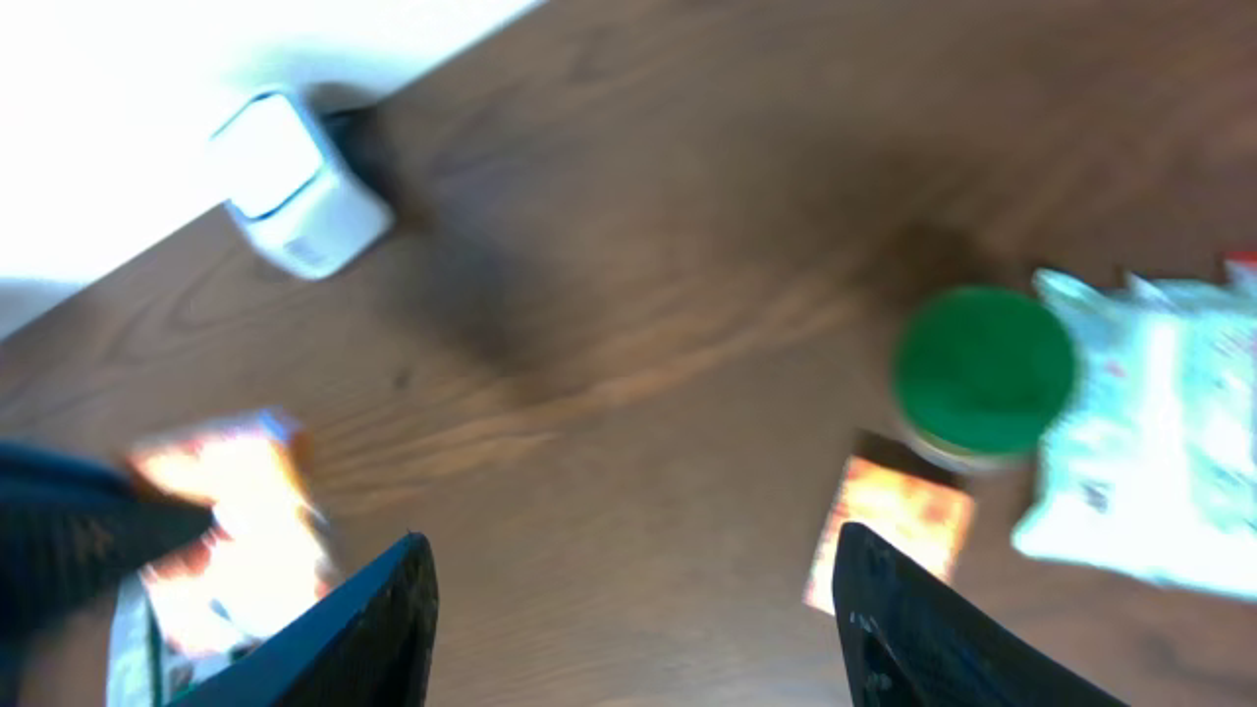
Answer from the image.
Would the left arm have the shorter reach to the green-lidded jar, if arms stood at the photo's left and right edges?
no
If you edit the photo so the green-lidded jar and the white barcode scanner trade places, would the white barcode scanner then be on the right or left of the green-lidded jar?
right
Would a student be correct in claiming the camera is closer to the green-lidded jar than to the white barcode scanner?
yes
